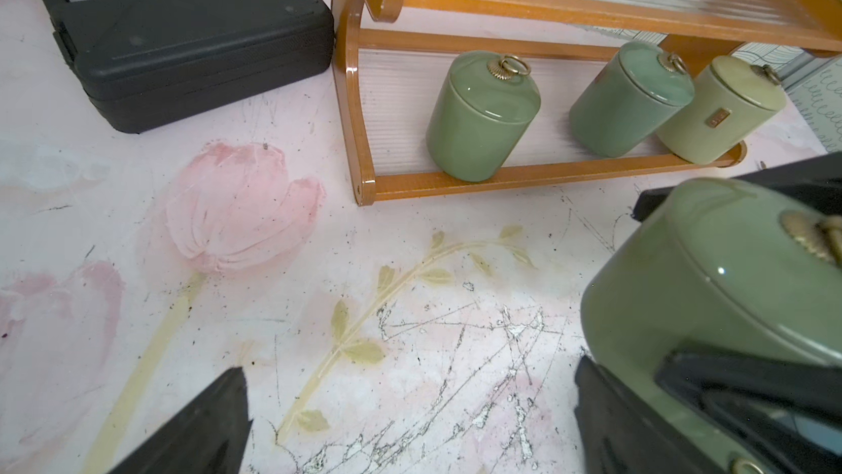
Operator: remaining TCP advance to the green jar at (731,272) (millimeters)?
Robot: 21 mm.
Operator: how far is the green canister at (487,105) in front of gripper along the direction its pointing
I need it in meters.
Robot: 0.18 m.
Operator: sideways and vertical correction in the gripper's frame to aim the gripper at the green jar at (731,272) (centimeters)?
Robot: Right 10 cm, up 2 cm.
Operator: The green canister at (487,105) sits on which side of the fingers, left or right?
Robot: Right.
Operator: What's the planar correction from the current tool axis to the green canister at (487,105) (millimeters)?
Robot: Right 52 mm, up 31 mm.
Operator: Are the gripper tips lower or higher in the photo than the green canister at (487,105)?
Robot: Lower.
